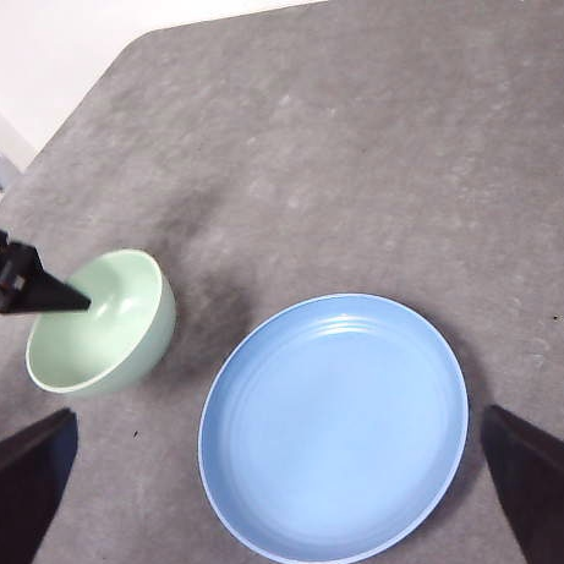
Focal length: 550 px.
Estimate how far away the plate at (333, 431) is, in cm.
40.3
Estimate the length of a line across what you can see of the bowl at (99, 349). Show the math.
True span ≈ 13.3 cm
Edges: (44, 390), (161, 273)
Span in pixels = √((161 - 44)² + (390 - 273)²) = 165 px
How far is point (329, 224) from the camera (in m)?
0.53
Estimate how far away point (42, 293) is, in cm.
46.4
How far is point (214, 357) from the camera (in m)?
0.50
